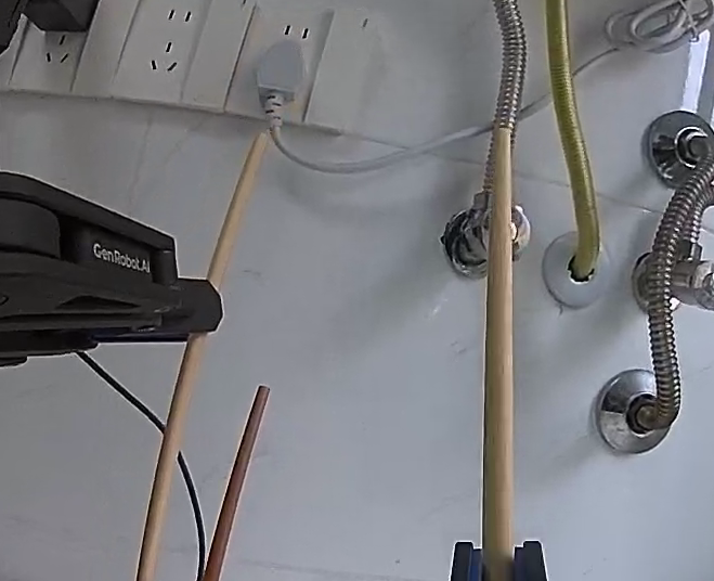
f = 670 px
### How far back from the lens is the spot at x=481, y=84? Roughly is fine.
approx. 458 millimeters

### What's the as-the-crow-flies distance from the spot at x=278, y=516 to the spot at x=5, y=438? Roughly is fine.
approx. 214 millimeters

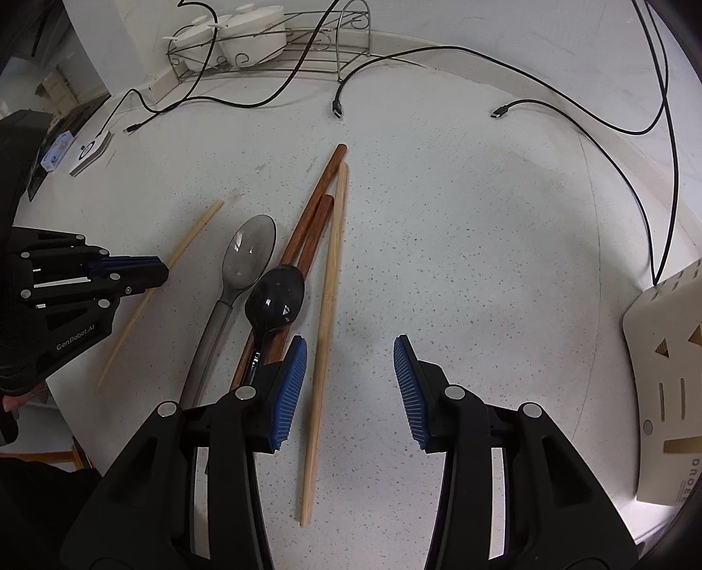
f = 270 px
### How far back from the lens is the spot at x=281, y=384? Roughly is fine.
approx. 83 millimeters

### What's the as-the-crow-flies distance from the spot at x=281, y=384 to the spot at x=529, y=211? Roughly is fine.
approx. 204 millimeters

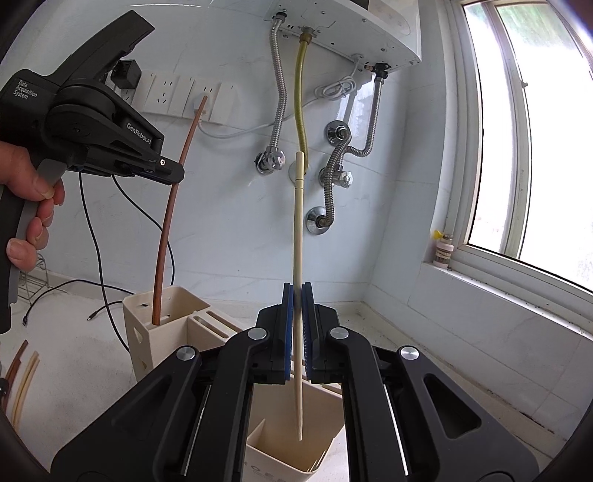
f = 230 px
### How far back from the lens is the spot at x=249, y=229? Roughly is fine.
approx. 466 millimeters

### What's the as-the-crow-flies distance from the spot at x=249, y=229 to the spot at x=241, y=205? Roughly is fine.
approx. 53 millimeters

